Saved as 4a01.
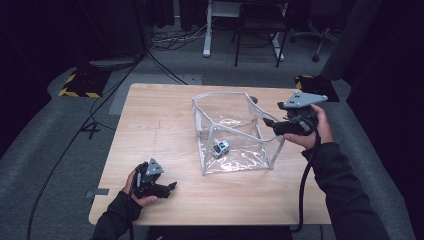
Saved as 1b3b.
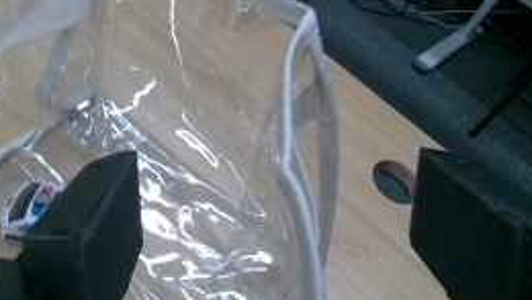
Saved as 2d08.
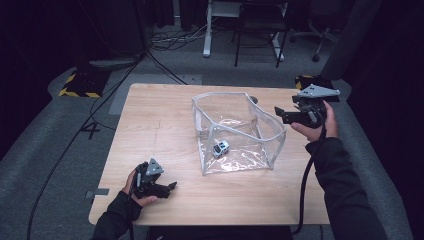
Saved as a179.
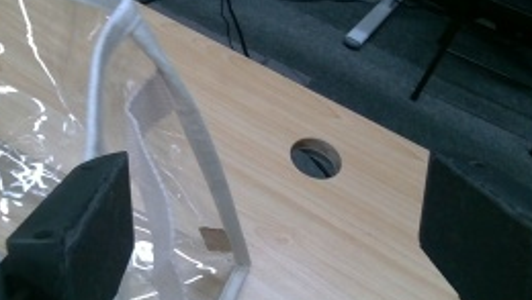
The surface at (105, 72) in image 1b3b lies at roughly 40 centimetres from the camera.
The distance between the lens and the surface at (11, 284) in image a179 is 6 centimetres.
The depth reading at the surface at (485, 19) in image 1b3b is 176 centimetres.
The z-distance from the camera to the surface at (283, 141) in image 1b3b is 15 centimetres.
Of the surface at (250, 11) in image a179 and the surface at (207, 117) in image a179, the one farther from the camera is the surface at (250, 11) in image a179.
